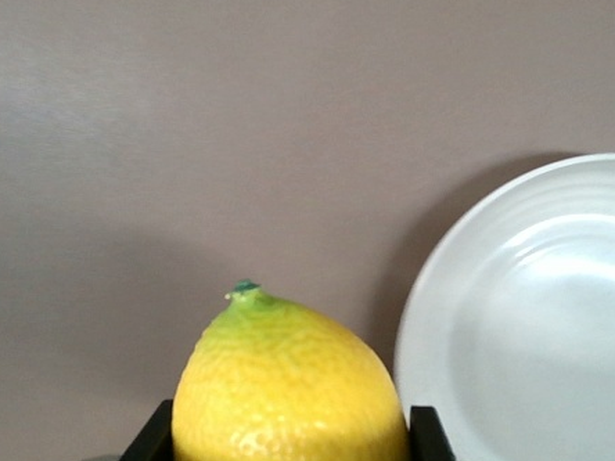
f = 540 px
From the lens, the lemon located at <290, 435> is about 5 in away.
The straight-line distance between the spot at pixel <159, 126> and the plate located at <592, 345> is 9 in.
The camera's distance to the spot at pixel <453, 168> is greater than its distance to the spot at pixel <254, 450> by 6 in.
Along the camera's viewing axis, the plate located at <592, 345> is 10 in out.
Checking the spot at pixel <265, 439> against the spot at pixel <416, 6>, the farther from the camera turns out to be the spot at pixel <416, 6>.
The vector from the lemon located at <290, 435> to the spot at pixel <528, 262> has a length of 7 in.
